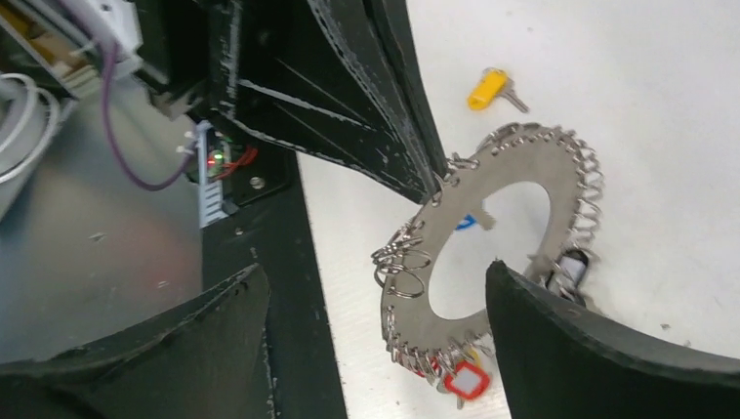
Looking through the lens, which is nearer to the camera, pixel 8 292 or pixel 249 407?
pixel 249 407

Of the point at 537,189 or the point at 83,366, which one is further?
the point at 537,189

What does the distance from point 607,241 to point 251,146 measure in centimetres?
36.6

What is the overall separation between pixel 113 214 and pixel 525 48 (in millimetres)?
512

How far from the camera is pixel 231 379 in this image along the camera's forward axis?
0.365ft

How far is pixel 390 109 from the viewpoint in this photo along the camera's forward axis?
5.12 inches

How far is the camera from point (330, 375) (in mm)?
338

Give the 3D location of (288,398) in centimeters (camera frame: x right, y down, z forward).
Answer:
(-6.7, 15.4, 34.1)

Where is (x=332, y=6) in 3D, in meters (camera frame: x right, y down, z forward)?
(-0.010, -0.052, 0.109)

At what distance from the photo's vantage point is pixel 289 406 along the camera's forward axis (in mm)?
337

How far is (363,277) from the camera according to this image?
0.365 m

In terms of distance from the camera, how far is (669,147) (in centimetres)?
32.0

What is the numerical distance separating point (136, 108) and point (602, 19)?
1.967 feet

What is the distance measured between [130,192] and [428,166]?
504mm

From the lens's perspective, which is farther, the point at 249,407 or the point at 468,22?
the point at 468,22

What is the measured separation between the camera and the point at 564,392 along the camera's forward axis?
83 millimetres

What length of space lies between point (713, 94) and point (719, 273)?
0.149m

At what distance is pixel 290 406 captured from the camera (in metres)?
0.338

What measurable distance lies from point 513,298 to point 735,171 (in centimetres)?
29.2

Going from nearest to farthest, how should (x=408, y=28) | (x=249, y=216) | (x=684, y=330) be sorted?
(x=408, y=28), (x=684, y=330), (x=249, y=216)

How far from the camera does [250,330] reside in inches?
5.02

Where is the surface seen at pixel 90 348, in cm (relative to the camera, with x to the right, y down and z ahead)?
(-5.2, 2.6, 7.8)

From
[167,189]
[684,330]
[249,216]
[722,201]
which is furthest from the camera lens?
[167,189]
